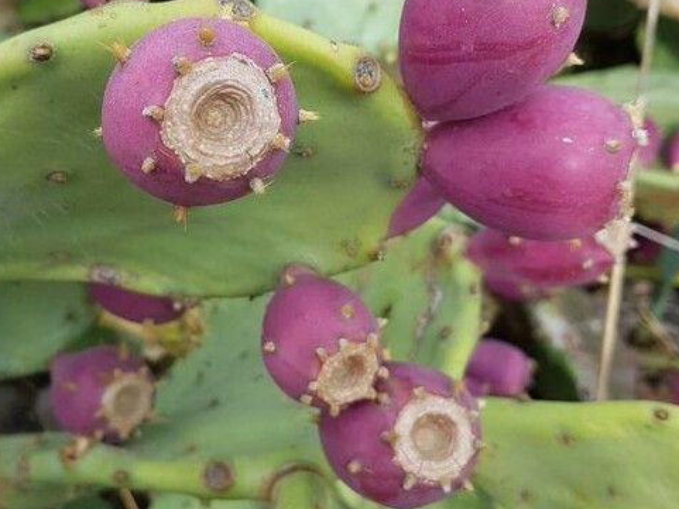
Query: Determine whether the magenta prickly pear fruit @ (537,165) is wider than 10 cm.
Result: no
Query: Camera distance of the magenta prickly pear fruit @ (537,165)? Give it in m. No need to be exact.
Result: 0.46 m
